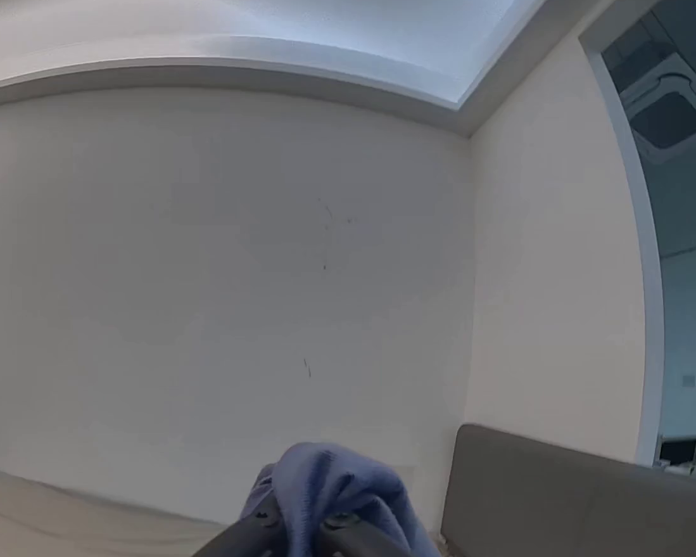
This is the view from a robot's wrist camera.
Give me the depth of the surface at (48, 315). [centimetres] -> Around 110cm
Is it the case that the surface at (558, 354) lies farther from the camera than the surface at (408, 138)? Yes or no? -> No
What distance separates the surface at (561, 262) from the camera, in centimetres? -> Around 105cm
Roughly how far is the surface at (408, 138) from the surface at (196, 80) in the actual scene, in centimetres? -> Around 102cm
Depth to the surface at (448, 284), please. [centimetres] -> Around 151cm
What's the range from the camera to the surface at (49, 139), in centimetres? -> Around 127cm
